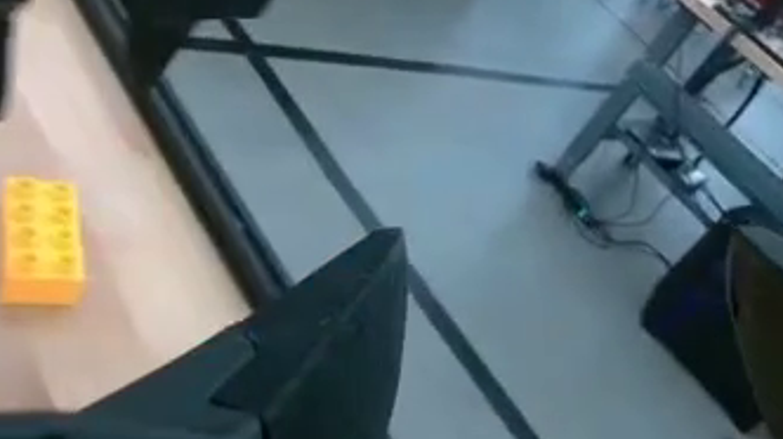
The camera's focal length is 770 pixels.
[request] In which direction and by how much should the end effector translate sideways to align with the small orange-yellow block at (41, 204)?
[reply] 22.9 centimetres left
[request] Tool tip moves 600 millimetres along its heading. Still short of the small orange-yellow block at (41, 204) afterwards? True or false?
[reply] false
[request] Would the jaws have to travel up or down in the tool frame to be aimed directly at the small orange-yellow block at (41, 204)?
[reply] down
